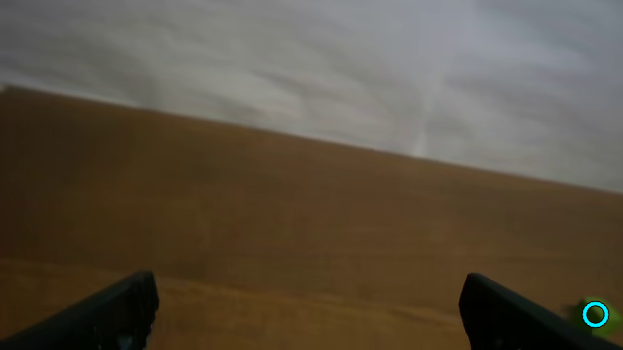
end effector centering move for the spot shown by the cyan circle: right 11.9 in; down 8.1 in
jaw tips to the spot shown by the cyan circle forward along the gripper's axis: 6.7 in
